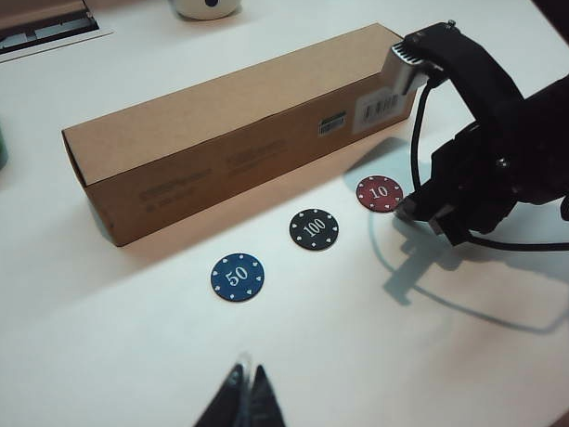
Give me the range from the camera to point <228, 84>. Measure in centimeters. 33.2 cm.
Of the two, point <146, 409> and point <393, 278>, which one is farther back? Point <393, 278>.
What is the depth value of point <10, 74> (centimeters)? 44.9 cm.
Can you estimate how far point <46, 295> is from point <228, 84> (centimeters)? 20.2 cm.
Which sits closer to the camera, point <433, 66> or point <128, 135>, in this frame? Point <433, 66>.
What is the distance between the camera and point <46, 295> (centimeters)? 29.4 cm.
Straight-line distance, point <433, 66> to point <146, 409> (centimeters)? 26.6 cm.
